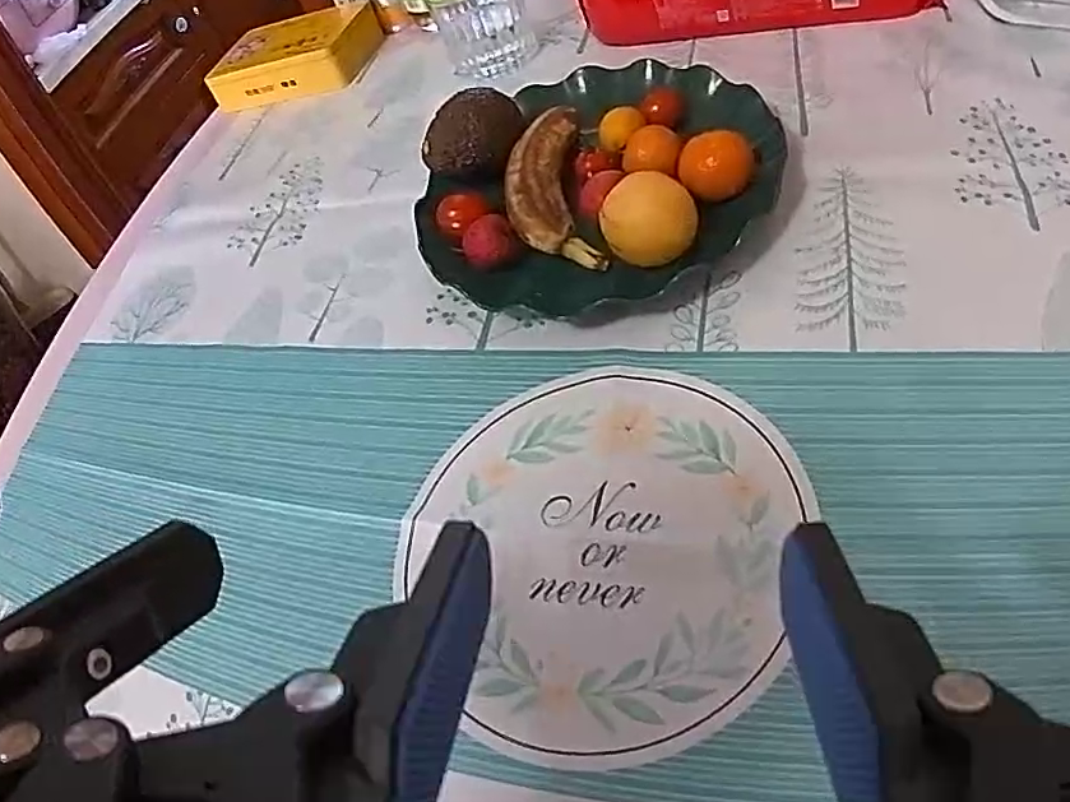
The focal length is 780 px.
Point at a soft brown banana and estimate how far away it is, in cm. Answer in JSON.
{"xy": [536, 200], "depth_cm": 45.7}
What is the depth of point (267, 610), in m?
0.36
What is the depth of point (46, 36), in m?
1.15
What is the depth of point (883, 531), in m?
0.33
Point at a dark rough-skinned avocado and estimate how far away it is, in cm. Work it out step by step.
Pixel: (478, 125)
Edge pixels: (449, 176), (496, 90)
Size in pixels = √((496 − 449)² + (176 − 90)²) = 98 px
True size ≈ 6.6 cm
Depth = focal length × true size / size in pixels = 780 × 6.6 / 98 = 52.5 cm
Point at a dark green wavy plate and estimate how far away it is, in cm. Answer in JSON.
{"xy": [550, 286], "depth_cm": 45.5}
